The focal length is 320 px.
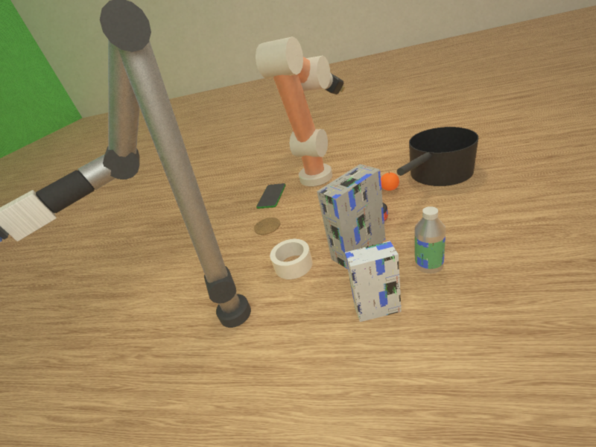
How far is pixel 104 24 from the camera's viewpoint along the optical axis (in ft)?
1.293

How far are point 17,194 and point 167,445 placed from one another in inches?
81.23

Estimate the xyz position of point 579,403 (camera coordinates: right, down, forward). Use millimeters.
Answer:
(413, 264, 463)

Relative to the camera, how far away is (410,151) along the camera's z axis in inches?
39.96

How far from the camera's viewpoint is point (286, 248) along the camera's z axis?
85.7cm

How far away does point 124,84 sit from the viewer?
46.6 cm

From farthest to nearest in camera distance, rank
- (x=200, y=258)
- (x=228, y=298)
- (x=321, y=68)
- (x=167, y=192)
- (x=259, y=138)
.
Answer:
1. (x=259, y=138)
2. (x=167, y=192)
3. (x=321, y=68)
4. (x=228, y=298)
5. (x=200, y=258)

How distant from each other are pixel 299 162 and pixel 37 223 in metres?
0.996

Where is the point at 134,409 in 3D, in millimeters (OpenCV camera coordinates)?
(-316, 359, 610)

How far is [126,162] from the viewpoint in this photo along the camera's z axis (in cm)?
57.0

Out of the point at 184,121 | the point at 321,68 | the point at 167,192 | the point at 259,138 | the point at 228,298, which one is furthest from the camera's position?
the point at 184,121

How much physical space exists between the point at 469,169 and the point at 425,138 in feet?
0.647

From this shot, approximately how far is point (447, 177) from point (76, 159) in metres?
2.458

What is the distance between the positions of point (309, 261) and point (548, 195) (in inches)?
26.18

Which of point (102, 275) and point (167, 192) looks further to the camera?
point (167, 192)

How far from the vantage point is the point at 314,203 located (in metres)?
1.072

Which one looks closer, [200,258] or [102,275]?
[200,258]

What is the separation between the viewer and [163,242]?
108.3 cm

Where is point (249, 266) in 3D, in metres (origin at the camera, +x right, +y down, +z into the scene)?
(-0.136, 0.120, 0.880)

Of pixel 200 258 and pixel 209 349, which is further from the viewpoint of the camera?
pixel 209 349

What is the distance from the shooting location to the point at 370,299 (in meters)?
0.622

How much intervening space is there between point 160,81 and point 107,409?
62.1 cm

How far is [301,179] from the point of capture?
3.878 ft
